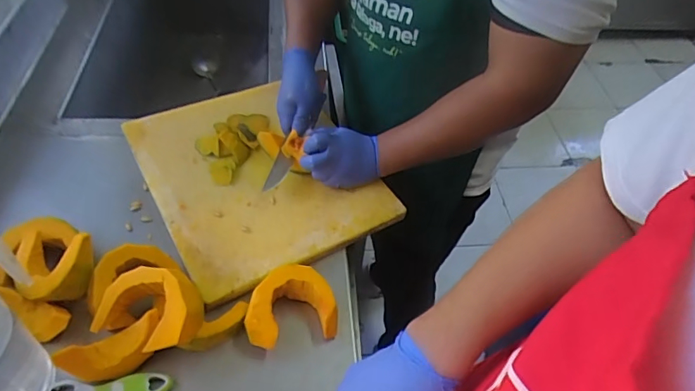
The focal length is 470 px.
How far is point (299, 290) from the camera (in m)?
0.594
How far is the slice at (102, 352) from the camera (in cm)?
56.3
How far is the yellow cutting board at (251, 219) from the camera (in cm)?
79.1
